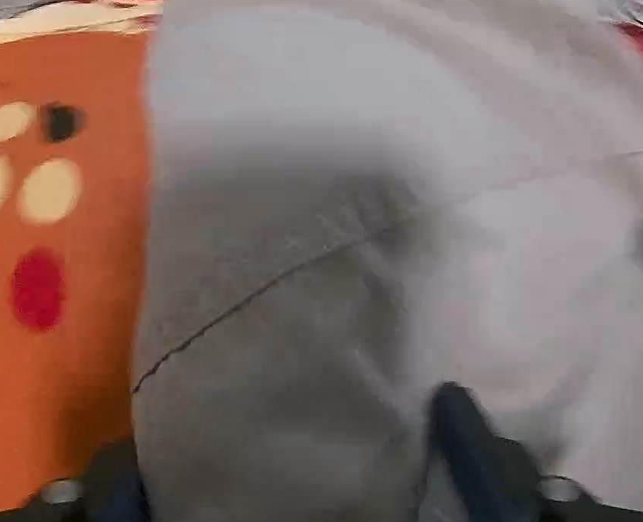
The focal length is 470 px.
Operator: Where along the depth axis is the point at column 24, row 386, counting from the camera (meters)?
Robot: Maybe 0.137 meters.
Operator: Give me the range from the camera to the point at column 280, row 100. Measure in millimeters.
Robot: Maybe 114 millimeters.
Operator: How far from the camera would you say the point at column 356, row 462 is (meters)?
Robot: Looks like 0.086 meters.
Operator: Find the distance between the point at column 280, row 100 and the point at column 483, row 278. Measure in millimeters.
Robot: About 67 millimeters.
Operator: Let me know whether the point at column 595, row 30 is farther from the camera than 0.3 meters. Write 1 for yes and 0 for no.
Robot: 0
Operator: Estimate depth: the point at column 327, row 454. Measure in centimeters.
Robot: It's 8.5 centimeters away.
